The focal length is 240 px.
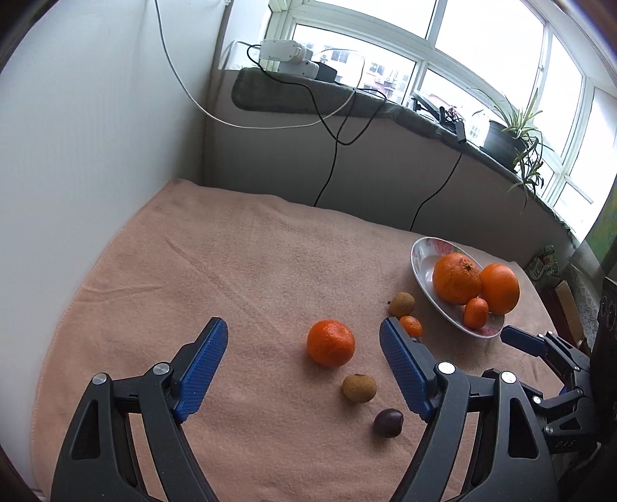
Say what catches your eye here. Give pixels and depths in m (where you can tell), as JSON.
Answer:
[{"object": "flowered plate", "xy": [422, 259], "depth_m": 0.302}, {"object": "potted plant", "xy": [509, 135]}, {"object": "tangerine", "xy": [331, 343], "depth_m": 0.171}, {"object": "grey ledge", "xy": [289, 99], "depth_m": 0.371}]

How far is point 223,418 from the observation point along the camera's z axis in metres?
0.132

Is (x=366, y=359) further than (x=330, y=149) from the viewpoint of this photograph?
No

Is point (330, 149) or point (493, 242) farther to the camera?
point (493, 242)

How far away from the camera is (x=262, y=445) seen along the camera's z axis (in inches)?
4.89

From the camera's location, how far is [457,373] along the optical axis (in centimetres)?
6.4

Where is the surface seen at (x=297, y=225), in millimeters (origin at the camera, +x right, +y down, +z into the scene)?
(-9, -42, 318)

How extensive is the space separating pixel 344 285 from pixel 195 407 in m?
0.213

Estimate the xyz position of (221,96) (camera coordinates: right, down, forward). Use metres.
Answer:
(-0.161, -0.312, 0.366)

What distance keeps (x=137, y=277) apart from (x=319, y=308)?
0.191 metres

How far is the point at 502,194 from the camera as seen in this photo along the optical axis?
47.0cm

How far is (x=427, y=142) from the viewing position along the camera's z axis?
0.410 metres

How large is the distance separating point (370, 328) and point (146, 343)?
210mm

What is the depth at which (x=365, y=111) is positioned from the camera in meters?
0.379

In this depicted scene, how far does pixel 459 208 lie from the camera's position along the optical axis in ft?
1.667

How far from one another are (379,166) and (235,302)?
0.398 meters

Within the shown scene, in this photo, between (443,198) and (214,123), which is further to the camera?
(443,198)

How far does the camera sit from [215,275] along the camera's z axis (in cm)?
22.9
